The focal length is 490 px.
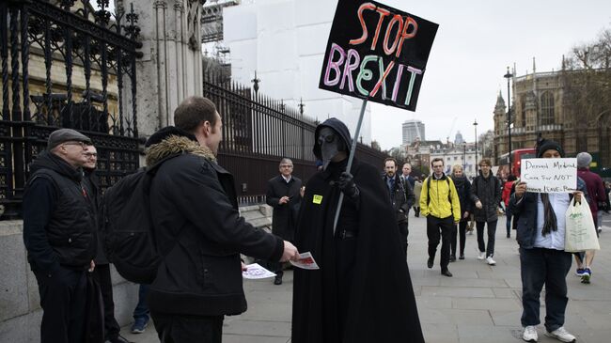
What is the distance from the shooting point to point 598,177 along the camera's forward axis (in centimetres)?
793

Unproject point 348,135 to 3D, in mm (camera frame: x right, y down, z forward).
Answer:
(323, -270, 3705)

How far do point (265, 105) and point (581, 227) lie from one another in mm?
6900

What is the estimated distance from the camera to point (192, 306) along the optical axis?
236 cm

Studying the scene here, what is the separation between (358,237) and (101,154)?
138 inches

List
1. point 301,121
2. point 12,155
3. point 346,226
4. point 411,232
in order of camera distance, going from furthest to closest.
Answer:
point 411,232, point 301,121, point 12,155, point 346,226

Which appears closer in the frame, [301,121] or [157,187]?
[157,187]

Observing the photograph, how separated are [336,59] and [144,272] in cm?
215

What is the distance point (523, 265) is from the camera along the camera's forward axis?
509 cm

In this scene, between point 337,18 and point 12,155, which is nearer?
point 337,18

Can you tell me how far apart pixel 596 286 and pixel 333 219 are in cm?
590

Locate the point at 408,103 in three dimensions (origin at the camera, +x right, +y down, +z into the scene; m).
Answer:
(0.85, -0.56, 4.05)

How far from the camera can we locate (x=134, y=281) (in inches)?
97.0

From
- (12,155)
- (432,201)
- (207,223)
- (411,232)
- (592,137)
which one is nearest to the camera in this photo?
(207,223)

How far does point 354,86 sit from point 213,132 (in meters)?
1.48

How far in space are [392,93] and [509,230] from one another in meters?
11.6

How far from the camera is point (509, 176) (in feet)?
51.1

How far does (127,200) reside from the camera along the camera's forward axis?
2629mm

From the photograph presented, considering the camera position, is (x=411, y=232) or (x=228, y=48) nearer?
(x=411, y=232)

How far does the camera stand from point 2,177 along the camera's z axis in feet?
14.5

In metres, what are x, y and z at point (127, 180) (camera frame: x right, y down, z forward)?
(-1.00, 0.05, 2.75)

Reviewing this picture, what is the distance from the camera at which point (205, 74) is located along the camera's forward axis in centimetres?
818

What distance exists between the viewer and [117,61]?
591 cm
